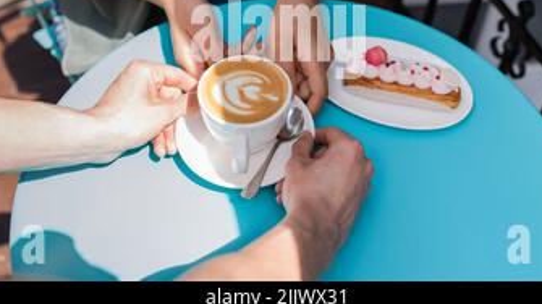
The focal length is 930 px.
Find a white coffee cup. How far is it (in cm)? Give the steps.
Location: (243, 131)
Edges: (238, 172), (251, 55)
Apparent size = √((251 - 238)² + (172 - 55)²) = 118 px
Actual size ≈ 13.1 cm
Depth = focal length × actual size / apparent size = 930 × 13.1 / 118 = 103.2 cm
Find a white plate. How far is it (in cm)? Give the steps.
Location: (393, 102)
Edges: (330, 67), (466, 115)
Apparent size = √((466 - 330)² + (115 - 67)²) = 144 px
Actual size ≈ 18.0 cm
Depth = focal length × actual size / apparent size = 930 × 18.0 / 144 = 116.2 cm
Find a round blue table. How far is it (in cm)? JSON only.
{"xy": [400, 220], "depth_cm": 105.4}
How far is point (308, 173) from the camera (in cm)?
104.2
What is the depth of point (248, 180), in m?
1.071
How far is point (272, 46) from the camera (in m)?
1.198
